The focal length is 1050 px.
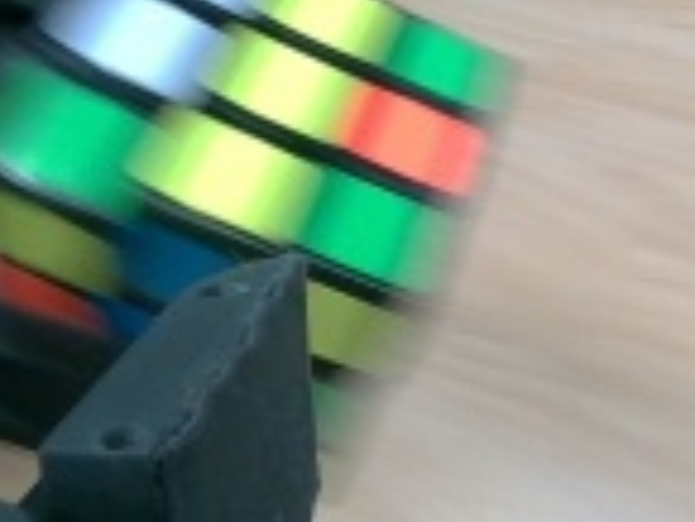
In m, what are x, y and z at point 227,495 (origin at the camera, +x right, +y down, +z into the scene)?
(-0.008, 0.017, 0.079)

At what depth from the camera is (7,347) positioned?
158mm

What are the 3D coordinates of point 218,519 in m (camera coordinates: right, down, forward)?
(-0.009, 0.018, 0.077)

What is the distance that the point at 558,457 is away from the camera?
0.907 ft

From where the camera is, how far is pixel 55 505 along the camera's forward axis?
71mm

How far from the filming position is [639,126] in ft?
1.32

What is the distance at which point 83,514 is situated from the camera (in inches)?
2.76

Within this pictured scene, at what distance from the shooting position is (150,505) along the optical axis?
0.226 feet

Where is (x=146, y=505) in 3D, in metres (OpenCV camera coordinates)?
(-0.012, 0.015, 0.069)

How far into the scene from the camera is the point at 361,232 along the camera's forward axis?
0.545 feet

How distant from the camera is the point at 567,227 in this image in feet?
1.19

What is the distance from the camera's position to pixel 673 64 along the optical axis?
0.44m
